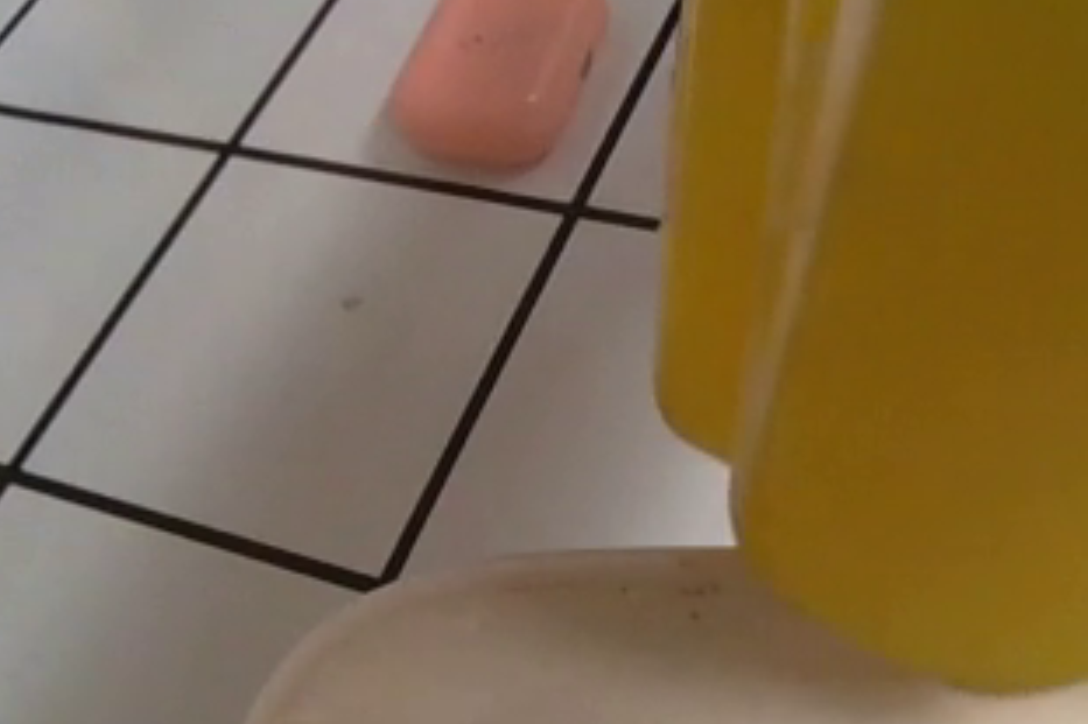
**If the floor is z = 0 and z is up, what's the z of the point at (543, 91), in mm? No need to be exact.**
16 mm

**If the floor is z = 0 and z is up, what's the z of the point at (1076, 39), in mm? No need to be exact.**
210 mm

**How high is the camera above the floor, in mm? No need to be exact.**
238 mm

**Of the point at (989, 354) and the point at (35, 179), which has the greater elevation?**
the point at (989, 354)

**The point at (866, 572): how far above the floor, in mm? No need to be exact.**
184 mm

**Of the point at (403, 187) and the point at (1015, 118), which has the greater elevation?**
the point at (1015, 118)

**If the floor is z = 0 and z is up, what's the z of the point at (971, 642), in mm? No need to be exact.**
180 mm

